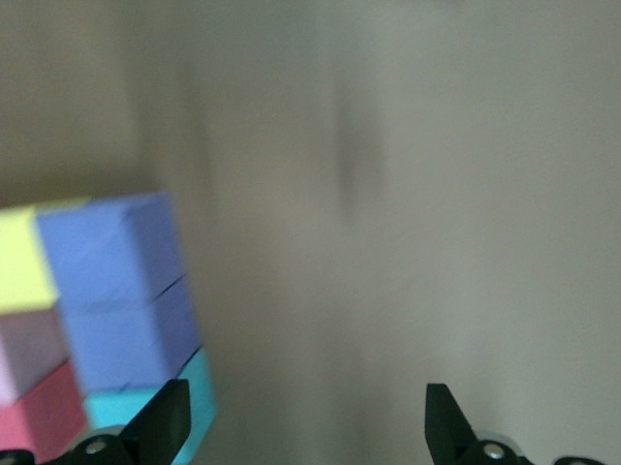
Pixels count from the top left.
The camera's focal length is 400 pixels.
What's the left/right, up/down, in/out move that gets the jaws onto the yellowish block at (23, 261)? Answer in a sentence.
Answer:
The TCP reaches the yellowish block at (23, 261) after a tool-frame translation of 183 mm to the left, 49 mm up and 86 mm forward.
